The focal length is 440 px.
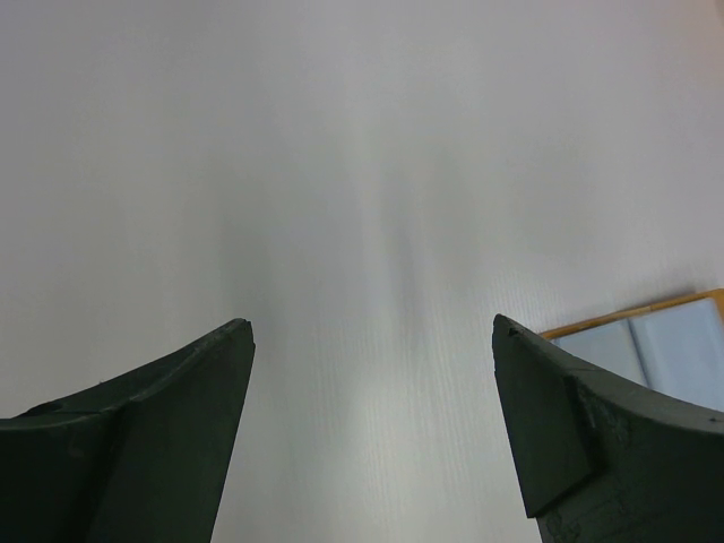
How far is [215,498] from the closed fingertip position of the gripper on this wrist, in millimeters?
67

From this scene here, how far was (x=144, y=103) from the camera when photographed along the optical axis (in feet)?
1.15

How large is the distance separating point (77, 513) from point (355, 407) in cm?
28.3

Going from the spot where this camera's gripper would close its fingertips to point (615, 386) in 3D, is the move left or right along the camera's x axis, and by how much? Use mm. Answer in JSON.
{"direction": "right", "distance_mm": 49}

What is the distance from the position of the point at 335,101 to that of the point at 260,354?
21.1cm

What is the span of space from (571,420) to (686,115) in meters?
0.41

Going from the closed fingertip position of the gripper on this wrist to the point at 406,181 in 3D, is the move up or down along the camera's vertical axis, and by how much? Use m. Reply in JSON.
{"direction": "up", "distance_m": 0.092}

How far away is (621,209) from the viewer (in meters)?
0.36

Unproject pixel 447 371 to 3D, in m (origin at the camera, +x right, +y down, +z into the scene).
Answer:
(0.062, 0.077, 0.345)

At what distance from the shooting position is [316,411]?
1.104 ft

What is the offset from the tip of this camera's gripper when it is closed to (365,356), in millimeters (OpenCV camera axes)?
(-2, 46, 193)

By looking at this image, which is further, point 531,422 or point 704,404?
point 704,404

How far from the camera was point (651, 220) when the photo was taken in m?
0.37

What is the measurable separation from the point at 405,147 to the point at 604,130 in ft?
0.56

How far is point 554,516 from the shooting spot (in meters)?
0.10

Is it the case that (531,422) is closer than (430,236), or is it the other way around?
(531,422)

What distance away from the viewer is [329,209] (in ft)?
1.15

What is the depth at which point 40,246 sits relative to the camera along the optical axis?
33.6 cm

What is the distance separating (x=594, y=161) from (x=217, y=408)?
0.36m

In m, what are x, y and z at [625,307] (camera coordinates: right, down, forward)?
(0.210, 0.028, 0.358)

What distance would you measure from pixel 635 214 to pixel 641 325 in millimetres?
93

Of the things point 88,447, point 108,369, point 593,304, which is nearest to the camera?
point 88,447

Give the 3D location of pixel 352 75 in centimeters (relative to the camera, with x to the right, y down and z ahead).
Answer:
(-1.3, -16.3, 36.3)

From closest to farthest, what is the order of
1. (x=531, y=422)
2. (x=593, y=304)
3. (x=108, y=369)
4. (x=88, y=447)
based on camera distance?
(x=88, y=447)
(x=531, y=422)
(x=108, y=369)
(x=593, y=304)

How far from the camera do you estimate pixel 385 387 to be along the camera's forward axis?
341 millimetres

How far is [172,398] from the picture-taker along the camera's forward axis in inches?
3.54

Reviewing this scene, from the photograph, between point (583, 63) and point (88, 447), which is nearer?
point (88, 447)
